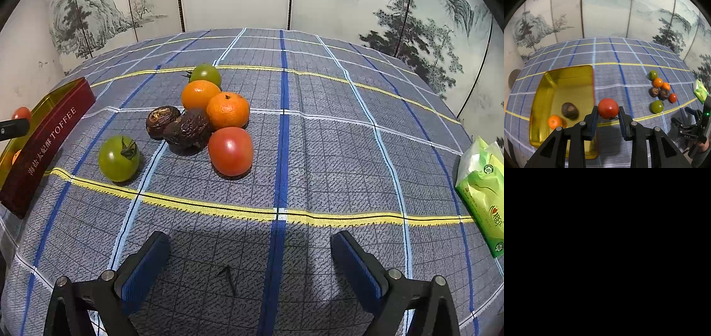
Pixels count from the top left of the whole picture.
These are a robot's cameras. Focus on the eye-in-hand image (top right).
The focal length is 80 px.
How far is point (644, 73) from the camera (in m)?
0.289
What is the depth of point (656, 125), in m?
0.174
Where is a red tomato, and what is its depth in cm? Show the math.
Pixel: (608, 108)
Endpoints: (597, 109), (619, 109)
Span in pixels = 619 − 597 = 22 px
Physical span ≈ 3.0 cm
Distance from the camera = focal length × physical span ÷ span in pixels = 80 × 3.0 ÷ 22 = 10.9 cm
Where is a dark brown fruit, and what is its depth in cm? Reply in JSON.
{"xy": [570, 110], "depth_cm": 16.8}
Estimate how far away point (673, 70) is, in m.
0.330
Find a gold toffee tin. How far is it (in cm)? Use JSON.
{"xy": [542, 93], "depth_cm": 19.4}
